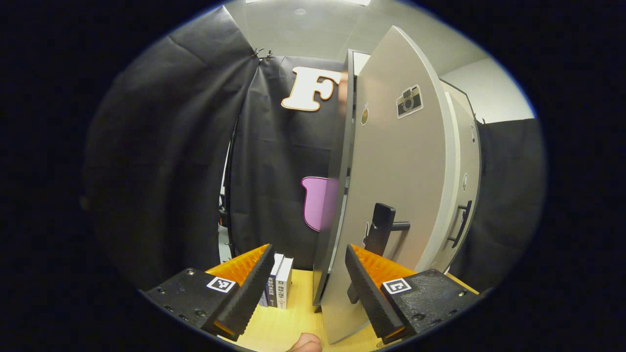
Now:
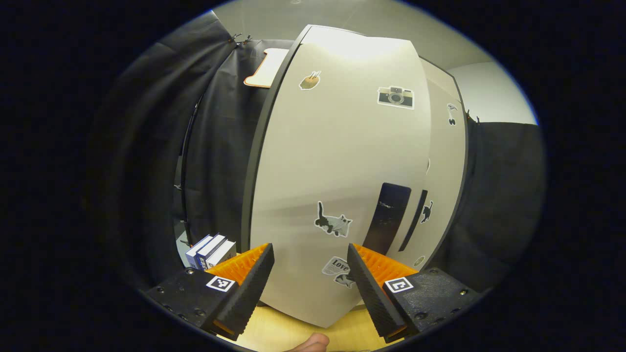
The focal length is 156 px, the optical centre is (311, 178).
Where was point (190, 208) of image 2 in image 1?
[236, 231]
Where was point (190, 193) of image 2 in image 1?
[237, 217]
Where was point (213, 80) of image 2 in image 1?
[246, 101]
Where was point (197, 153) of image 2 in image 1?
[240, 176]
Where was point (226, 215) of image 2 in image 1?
[273, 235]
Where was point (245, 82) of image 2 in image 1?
[283, 104]
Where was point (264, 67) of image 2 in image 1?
[297, 88]
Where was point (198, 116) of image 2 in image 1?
[236, 139]
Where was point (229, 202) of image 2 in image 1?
[277, 222]
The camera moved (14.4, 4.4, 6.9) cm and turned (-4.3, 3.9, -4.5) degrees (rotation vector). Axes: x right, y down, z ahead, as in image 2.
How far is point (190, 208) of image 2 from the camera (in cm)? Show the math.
Match in image 1: (236, 231)
Lens distortion: too large to triangulate
Depth ~ 54.3 cm
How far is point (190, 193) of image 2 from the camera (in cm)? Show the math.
Match in image 1: (237, 217)
Lens distortion: too large to triangulate
Depth ~ 54.0 cm
